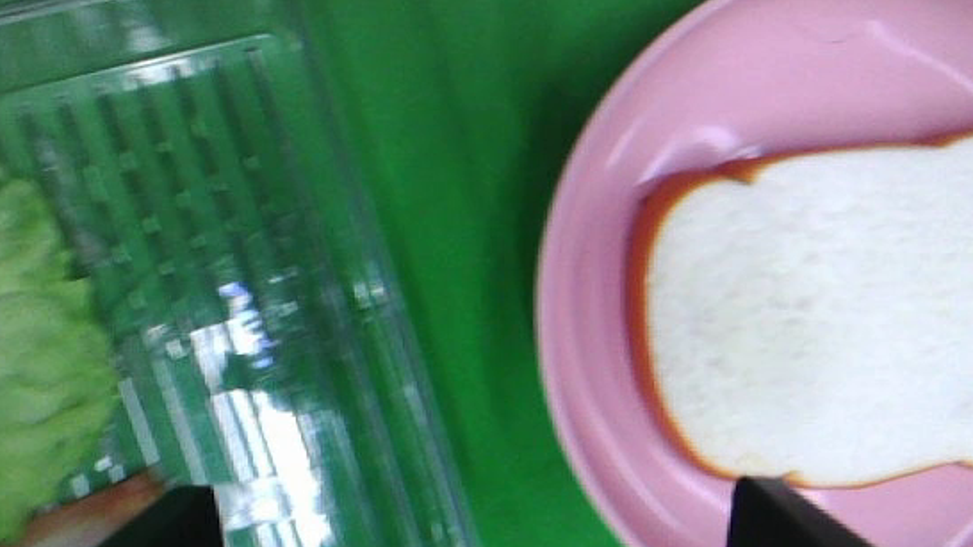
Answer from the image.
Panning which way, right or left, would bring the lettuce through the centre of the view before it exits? Left.
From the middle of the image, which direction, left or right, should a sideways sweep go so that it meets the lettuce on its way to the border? Left.
